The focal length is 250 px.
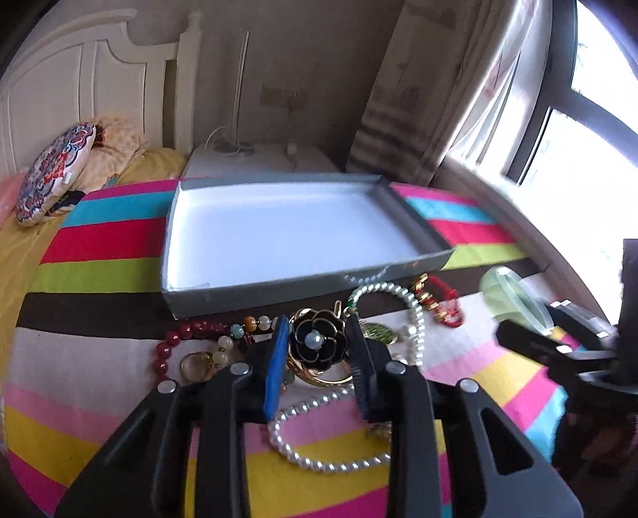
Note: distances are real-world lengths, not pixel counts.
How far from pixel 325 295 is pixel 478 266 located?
0.793 ft

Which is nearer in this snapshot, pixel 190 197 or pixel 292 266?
pixel 292 266

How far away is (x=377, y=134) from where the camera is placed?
0.711 meters

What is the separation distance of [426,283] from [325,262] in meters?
0.112

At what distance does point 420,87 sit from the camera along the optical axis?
58.8 centimetres

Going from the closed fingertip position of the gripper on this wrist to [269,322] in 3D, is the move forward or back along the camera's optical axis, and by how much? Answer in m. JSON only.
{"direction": "forward", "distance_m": 0.037}

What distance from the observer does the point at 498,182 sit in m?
0.537

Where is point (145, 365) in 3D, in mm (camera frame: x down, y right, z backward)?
(72, -120, -128)

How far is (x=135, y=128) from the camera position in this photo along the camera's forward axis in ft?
2.039

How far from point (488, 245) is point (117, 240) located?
0.542m

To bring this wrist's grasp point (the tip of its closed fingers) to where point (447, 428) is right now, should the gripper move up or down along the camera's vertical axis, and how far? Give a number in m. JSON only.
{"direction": "down", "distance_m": 0.021}

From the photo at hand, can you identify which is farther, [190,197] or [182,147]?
[182,147]

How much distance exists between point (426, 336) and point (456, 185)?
1.788 ft

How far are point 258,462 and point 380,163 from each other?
820mm

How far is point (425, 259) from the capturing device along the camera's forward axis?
23.3 cm

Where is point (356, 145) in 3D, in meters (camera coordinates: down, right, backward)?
(-0.404, 0.132, -0.779)

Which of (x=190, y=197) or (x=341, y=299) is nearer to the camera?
(x=341, y=299)

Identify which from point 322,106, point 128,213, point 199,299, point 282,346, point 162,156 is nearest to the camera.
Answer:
point 282,346

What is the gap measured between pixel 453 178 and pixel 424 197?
251mm

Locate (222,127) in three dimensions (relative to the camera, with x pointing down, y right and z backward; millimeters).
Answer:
(-499, -356, -765)

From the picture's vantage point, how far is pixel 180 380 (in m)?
0.130

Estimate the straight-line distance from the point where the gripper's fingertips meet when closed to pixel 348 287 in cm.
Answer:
8.9

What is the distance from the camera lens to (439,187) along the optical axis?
635 mm

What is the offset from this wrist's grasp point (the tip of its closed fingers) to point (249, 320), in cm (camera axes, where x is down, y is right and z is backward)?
(0.5, -4.6, -2.8)

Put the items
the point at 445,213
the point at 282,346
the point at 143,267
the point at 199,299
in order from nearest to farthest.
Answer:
1. the point at 282,346
2. the point at 199,299
3. the point at 143,267
4. the point at 445,213

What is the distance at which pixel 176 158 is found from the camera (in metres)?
0.704

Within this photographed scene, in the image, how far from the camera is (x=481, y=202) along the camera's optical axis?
50.4cm
